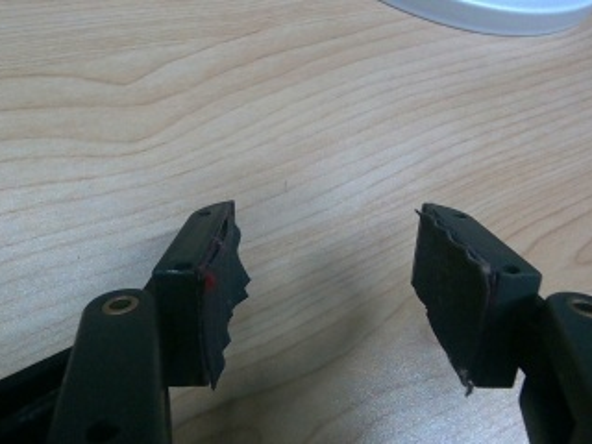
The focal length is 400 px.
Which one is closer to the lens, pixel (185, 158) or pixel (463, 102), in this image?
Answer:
Pixel (185, 158)
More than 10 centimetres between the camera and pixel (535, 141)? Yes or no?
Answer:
Yes
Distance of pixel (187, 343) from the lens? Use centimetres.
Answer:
~7.1 centimetres
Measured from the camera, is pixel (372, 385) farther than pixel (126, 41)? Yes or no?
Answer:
No
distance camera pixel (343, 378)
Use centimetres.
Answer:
~10.7 centimetres
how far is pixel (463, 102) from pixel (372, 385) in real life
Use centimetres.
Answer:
~11.8 centimetres
